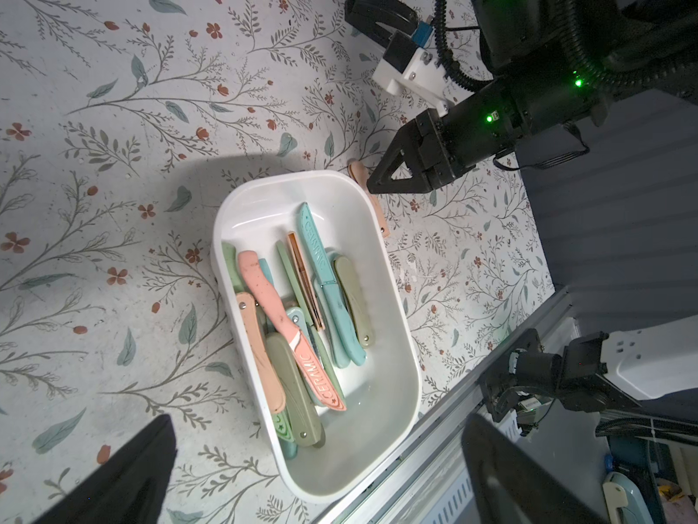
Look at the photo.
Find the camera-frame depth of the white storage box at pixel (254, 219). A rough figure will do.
About 0.29 metres.
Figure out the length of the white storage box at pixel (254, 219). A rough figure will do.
About 0.24 metres.
